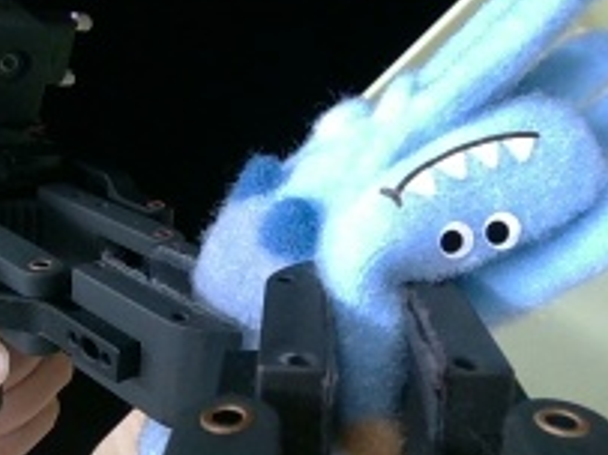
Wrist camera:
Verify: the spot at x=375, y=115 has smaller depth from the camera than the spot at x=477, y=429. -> no
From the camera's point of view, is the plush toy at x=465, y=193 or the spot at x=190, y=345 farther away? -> the spot at x=190, y=345
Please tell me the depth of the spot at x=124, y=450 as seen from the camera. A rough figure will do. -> 15 inches
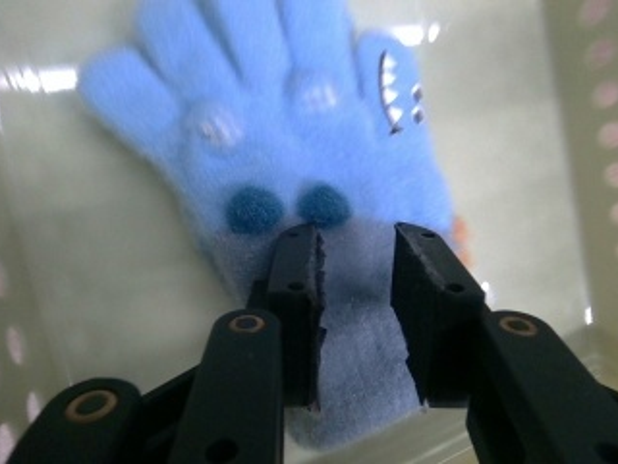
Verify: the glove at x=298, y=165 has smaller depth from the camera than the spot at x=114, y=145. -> yes
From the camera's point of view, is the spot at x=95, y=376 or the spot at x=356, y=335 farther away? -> the spot at x=95, y=376
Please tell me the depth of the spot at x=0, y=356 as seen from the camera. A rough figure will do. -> 4 inches
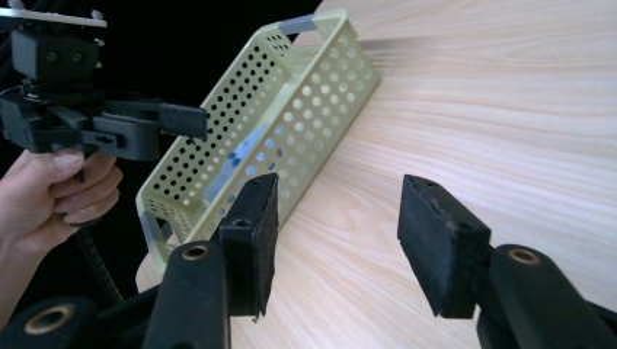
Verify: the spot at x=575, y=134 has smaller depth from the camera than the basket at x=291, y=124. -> yes
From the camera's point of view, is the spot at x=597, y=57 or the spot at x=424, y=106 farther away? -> the spot at x=424, y=106
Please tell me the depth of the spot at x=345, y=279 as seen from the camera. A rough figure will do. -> 10 inches
